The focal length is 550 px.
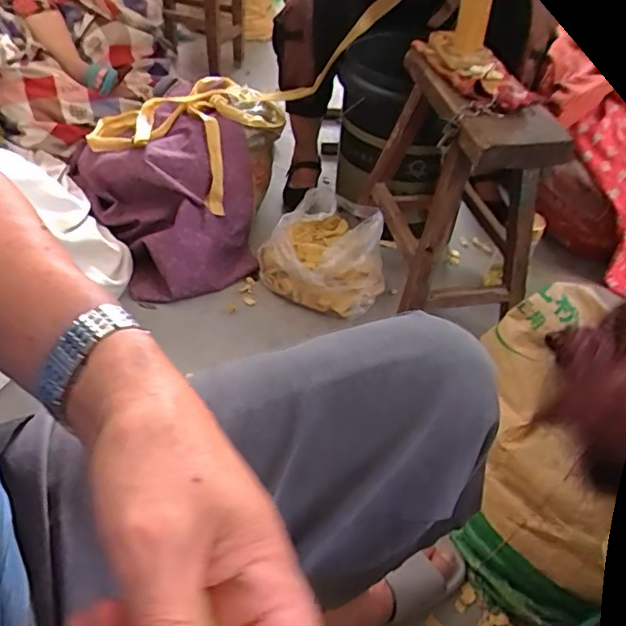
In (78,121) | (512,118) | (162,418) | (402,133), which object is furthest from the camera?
(78,121)

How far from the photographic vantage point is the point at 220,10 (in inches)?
76.84

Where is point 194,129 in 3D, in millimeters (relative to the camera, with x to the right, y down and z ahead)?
(-254, -392, 1170)

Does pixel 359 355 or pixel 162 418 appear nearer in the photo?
pixel 162 418

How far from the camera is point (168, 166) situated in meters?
1.141

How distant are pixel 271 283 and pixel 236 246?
0.137 m

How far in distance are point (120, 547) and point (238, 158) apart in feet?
3.575

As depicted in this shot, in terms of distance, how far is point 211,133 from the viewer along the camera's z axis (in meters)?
1.158

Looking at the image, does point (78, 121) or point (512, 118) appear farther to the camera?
point (78, 121)

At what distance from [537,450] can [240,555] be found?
0.580 m

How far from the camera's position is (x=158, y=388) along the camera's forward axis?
8.91 inches

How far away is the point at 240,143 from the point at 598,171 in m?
0.755

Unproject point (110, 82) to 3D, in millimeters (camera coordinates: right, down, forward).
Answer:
(-551, -627, 1487)

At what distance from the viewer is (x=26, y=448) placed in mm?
334

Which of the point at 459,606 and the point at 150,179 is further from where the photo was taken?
the point at 150,179

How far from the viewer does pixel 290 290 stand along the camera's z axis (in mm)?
1091

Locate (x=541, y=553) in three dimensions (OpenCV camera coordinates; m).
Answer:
(0.279, 0.294, 0.669)

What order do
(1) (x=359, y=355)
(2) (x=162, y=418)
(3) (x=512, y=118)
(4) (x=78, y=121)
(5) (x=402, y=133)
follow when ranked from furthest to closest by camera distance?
(4) (x=78, y=121) → (5) (x=402, y=133) → (3) (x=512, y=118) → (1) (x=359, y=355) → (2) (x=162, y=418)

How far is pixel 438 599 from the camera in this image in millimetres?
699

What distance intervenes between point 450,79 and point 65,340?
2.728 ft

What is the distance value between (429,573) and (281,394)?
0.474m

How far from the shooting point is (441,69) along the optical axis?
892 millimetres

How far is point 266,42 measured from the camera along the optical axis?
2176 millimetres
